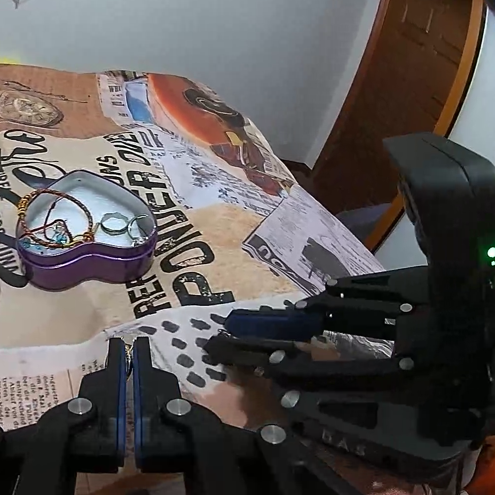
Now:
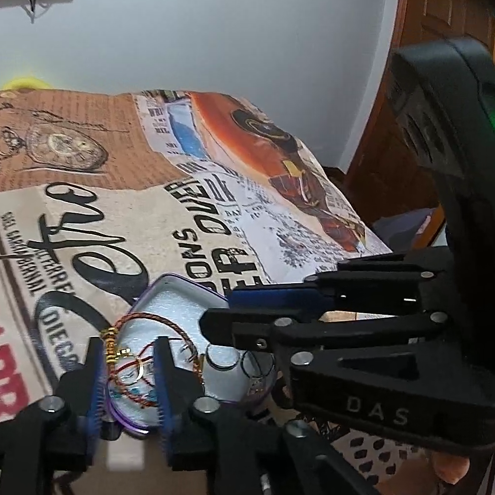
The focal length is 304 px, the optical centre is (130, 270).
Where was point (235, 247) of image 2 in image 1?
[149, 172]
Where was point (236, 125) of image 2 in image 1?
[186, 101]
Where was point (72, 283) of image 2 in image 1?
[9, 182]
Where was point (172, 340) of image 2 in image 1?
[74, 211]
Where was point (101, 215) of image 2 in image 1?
[44, 149]
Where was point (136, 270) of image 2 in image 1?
[60, 175]
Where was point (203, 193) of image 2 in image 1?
[133, 139]
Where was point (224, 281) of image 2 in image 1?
[133, 191]
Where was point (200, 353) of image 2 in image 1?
[96, 222]
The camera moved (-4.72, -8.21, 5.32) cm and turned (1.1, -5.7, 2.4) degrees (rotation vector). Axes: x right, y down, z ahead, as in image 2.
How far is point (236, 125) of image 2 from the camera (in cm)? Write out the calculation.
In image 1: (186, 101)
Lens distortion: too large to triangulate
Depth ≈ 56.2 cm
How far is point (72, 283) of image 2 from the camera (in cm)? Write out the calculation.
In image 1: (9, 182)
Lens distortion: too large to triangulate
Depth ≈ 21.7 cm
